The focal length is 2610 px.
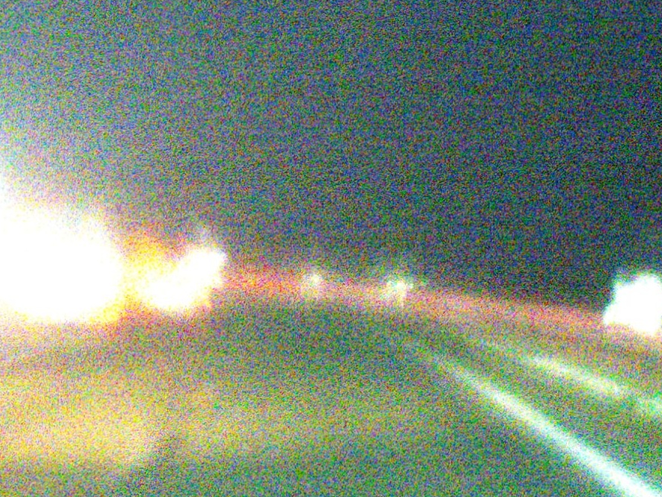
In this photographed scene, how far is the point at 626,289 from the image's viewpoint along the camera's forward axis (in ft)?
84.2

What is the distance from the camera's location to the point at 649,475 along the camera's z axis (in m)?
19.5

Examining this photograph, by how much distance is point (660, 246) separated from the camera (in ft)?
83.7

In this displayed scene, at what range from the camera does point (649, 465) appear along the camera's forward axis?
19939 millimetres

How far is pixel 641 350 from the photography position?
25.6 m

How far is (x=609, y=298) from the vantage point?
25.9m

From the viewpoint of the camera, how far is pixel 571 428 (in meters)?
25.1

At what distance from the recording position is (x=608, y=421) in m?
26.6
